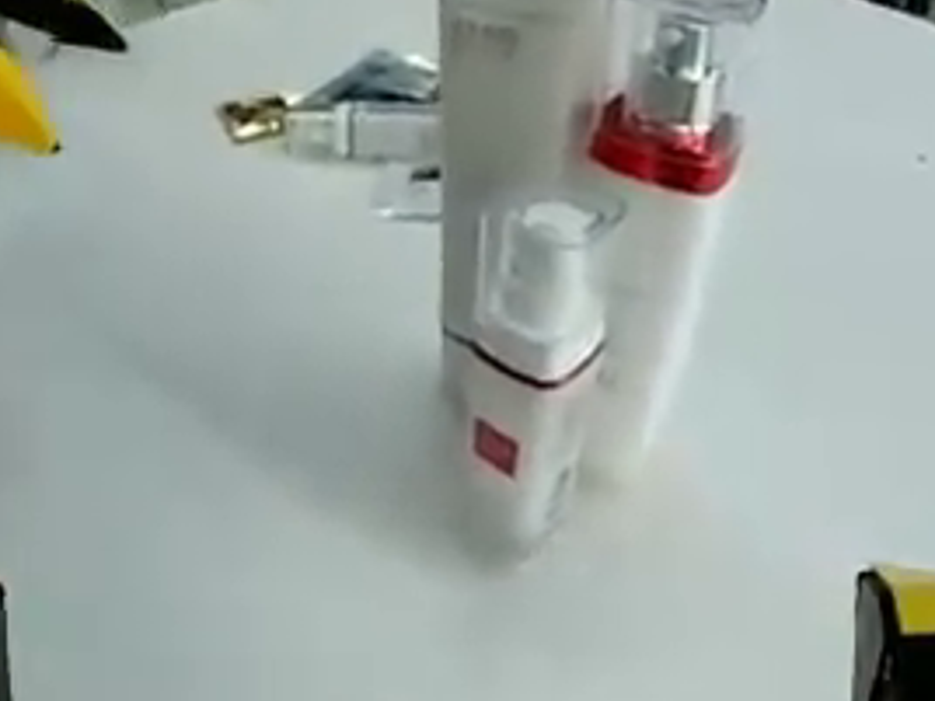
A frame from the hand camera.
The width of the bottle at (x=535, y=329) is 3 cm.
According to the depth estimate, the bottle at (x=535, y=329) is 17 cm from the camera.
